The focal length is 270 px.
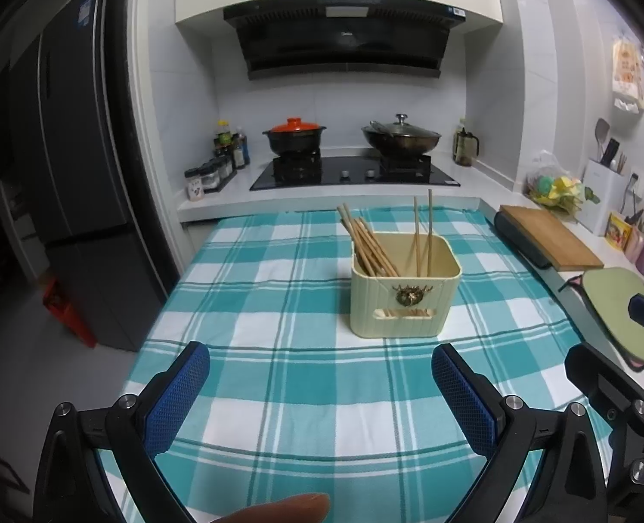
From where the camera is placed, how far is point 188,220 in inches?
32.06

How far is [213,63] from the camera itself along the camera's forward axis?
37.54 inches

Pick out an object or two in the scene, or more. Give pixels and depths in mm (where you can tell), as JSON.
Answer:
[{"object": "dark fridge", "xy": [72, 191]}, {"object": "cream utensil box", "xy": [405, 305], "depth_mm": 360}, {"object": "teal checked tablecloth", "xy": [278, 385], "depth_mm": 345}, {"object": "wok", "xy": [401, 135], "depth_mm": 823}, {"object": "orange-lidded pot", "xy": [294, 135], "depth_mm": 886}]

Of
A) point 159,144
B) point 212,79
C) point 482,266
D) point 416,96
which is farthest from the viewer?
point 416,96

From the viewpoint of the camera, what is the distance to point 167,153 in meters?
0.715

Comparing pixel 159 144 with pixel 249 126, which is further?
pixel 249 126

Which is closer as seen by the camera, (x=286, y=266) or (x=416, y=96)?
(x=286, y=266)

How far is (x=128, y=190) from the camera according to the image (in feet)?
2.206

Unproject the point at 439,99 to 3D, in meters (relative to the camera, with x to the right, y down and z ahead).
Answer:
(0.586, -0.812, 1.057)

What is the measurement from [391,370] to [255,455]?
0.223 meters

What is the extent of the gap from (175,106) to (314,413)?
995mm

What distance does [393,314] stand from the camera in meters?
0.375

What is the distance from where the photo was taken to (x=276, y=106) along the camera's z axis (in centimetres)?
111.4

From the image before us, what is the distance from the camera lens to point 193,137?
0.885 m

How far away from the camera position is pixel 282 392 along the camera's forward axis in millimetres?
335

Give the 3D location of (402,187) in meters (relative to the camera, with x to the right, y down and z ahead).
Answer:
(0.262, -0.245, 0.821)

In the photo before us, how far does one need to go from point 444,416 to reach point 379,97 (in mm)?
1276

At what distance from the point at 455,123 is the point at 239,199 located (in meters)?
1.125
